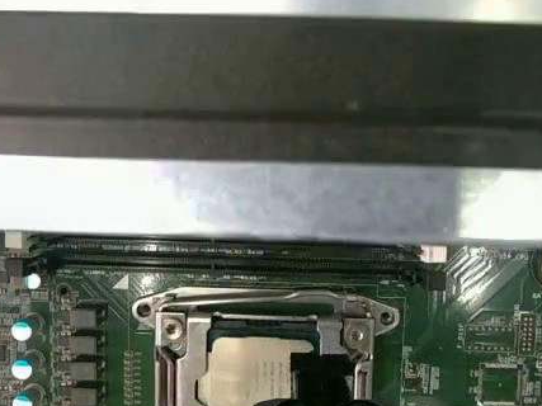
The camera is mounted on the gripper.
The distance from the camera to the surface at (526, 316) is 19.4 cm.
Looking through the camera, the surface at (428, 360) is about 19.8 cm away.
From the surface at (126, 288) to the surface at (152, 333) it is 2.1 cm.
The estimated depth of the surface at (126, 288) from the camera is 20.1 cm.
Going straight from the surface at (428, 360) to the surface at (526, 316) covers 4.2 cm.
